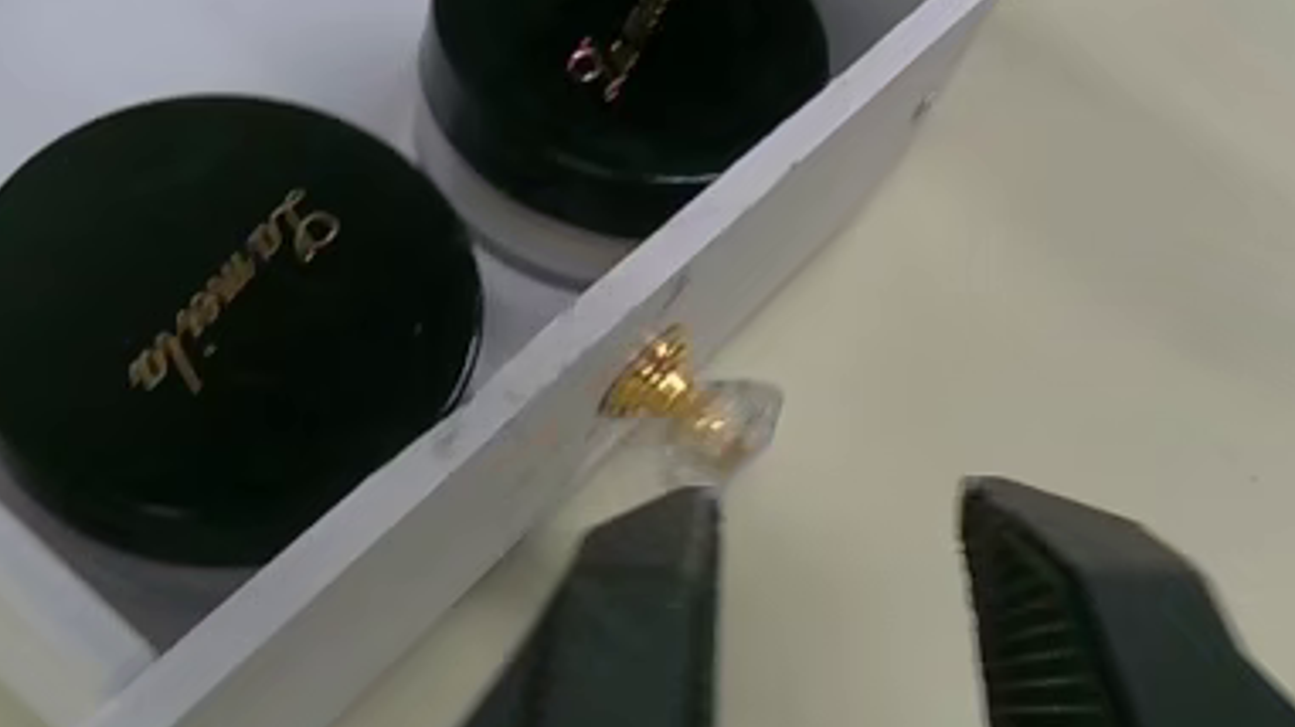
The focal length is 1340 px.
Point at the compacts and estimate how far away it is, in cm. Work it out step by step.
Location: (409, 202)
Endpoints: (18, 467), (399, 154)
Size in the image = √((399 - 18)² + (467 - 154)²) = 493 px
True size ≈ 5.2 cm
Depth = focal length × true size / size in the image = 1340 × 5.2 / 493 = 14.1 cm
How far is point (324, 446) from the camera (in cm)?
13.5
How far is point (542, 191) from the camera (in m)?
0.17
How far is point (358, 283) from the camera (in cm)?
14.4
